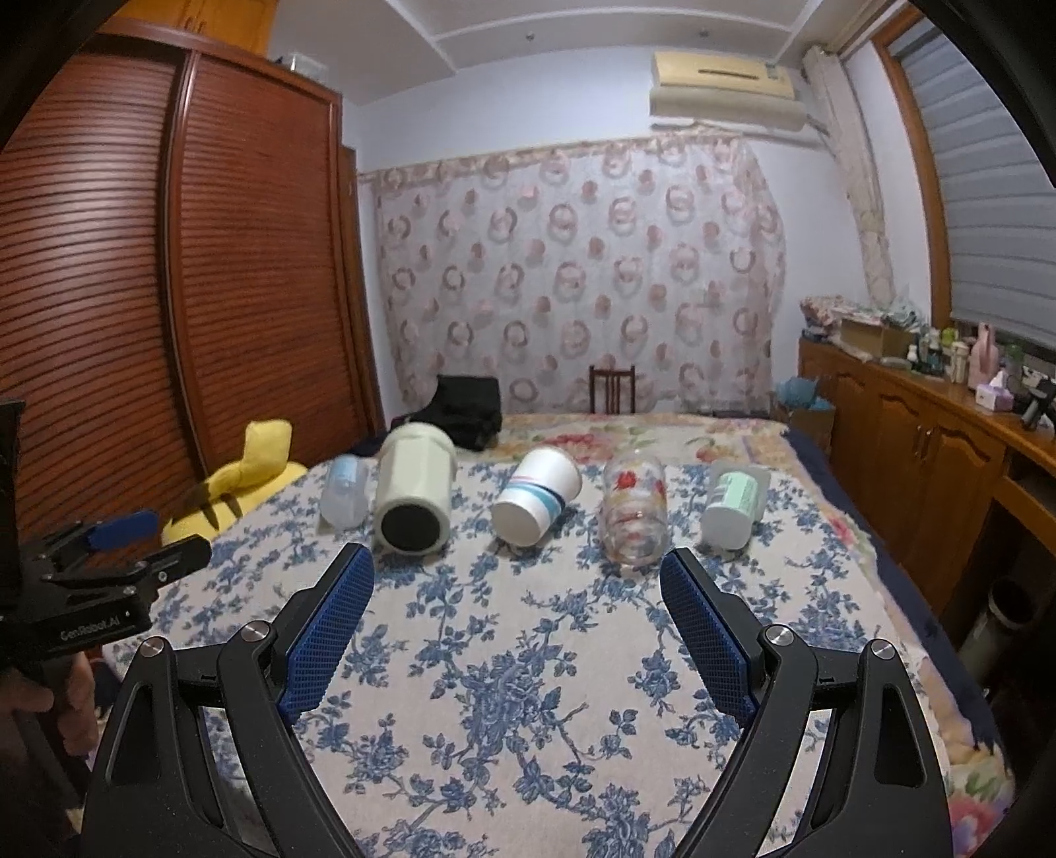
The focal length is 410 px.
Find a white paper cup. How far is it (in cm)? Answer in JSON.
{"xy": [544, 484], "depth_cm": 36.3}
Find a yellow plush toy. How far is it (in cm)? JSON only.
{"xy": [243, 484], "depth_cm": 68.0}
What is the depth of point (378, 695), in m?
0.210
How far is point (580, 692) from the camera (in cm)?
20.7
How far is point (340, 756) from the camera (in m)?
0.162
